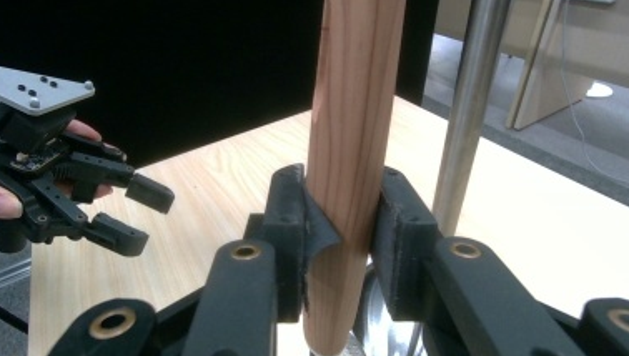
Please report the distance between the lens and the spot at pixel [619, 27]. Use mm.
1210
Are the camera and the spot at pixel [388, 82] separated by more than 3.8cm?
Yes
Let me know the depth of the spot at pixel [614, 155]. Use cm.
145.0
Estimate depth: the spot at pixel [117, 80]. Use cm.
102.8
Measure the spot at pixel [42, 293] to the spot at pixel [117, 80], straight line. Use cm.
83.7
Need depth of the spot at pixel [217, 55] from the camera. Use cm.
113.4
